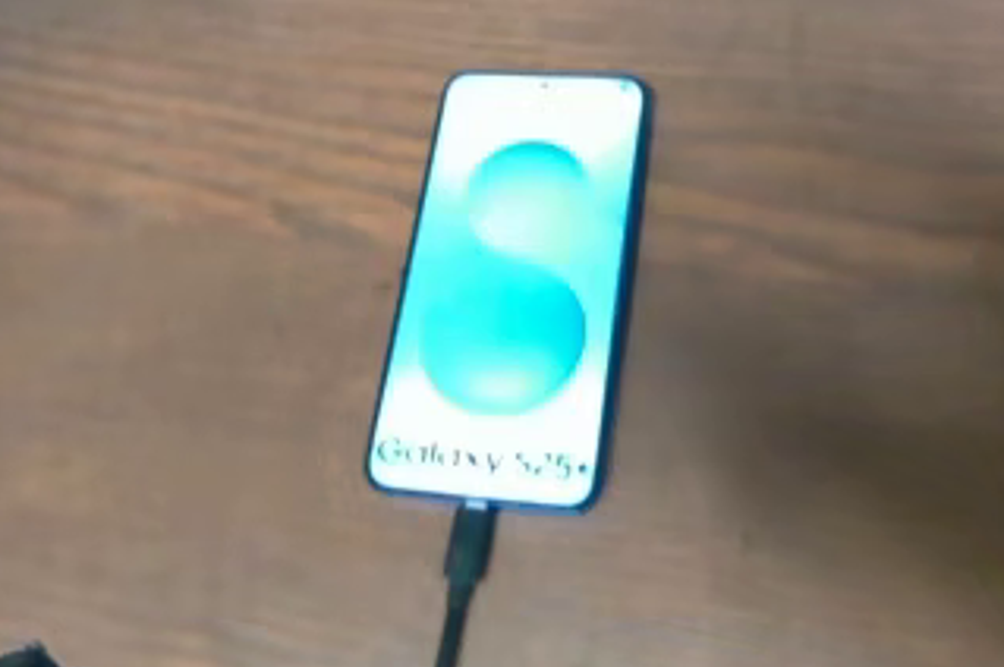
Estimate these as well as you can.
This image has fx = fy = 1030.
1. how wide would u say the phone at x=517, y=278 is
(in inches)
2.9
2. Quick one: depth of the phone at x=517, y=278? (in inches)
13.3
